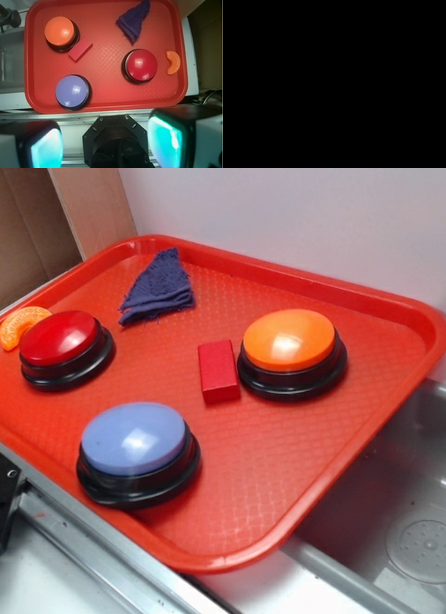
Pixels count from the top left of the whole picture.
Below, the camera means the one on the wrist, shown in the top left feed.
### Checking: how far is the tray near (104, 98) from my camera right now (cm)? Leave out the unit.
29

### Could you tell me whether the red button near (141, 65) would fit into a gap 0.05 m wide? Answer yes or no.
no

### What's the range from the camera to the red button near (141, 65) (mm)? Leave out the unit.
262

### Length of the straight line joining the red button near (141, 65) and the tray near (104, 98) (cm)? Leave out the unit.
12

